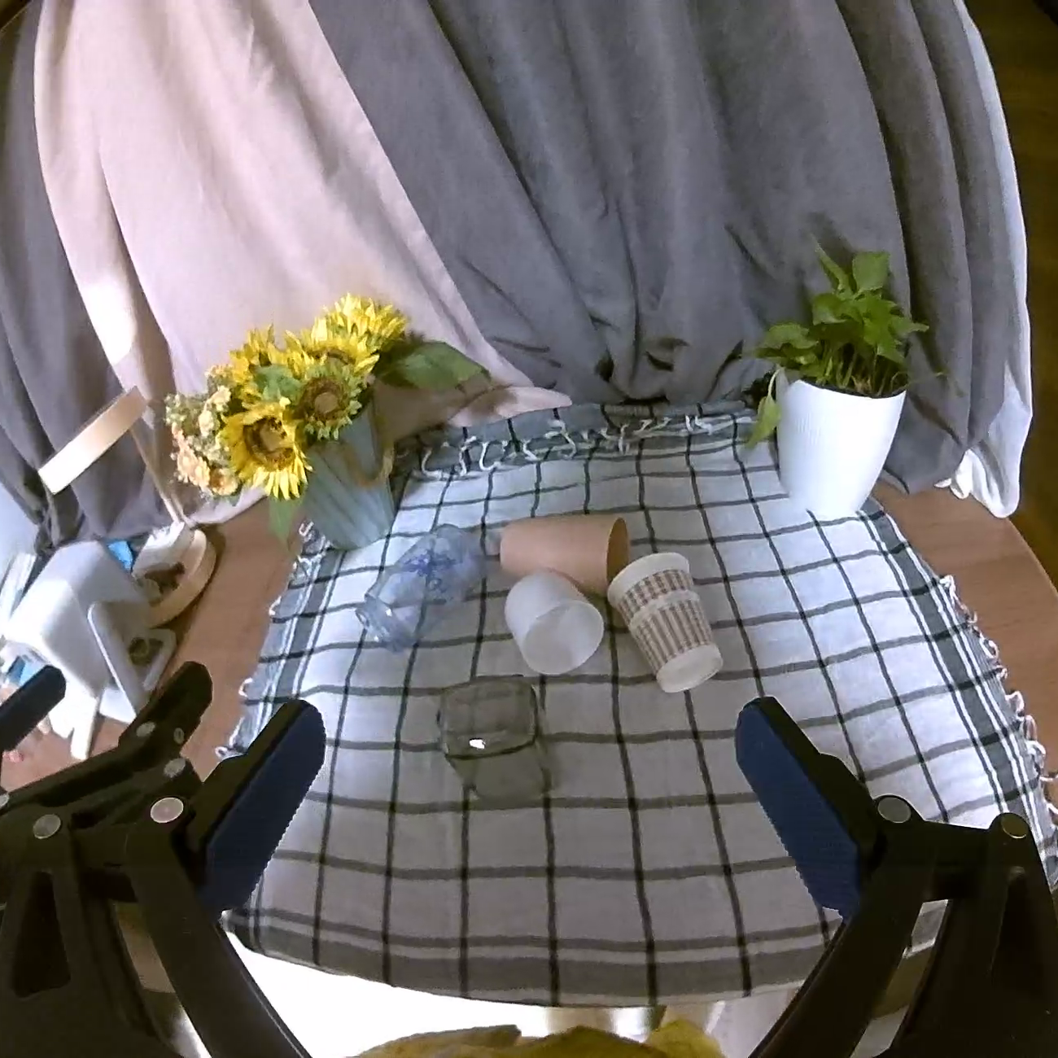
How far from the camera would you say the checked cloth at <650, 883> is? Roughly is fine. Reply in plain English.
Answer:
Seen from the camera, the checked cloth at <650, 883> lies at a depth of 269 millimetres.
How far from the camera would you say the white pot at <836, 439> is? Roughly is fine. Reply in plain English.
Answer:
Seen from the camera, the white pot at <836, 439> lies at a depth of 394 millimetres.
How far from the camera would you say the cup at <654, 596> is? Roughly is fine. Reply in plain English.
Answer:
Seen from the camera, the cup at <654, 596> lies at a depth of 367 millimetres.
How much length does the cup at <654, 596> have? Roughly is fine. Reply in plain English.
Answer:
Along its longest axis, the cup at <654, 596> measures 106 millimetres.
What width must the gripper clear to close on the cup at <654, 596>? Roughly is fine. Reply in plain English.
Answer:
Width-wise, the cup at <654, 596> comes in at 58 millimetres.
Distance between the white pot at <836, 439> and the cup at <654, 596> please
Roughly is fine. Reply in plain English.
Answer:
As the crow flies, the white pot at <836, 439> to the cup at <654, 596> is 239 millimetres.
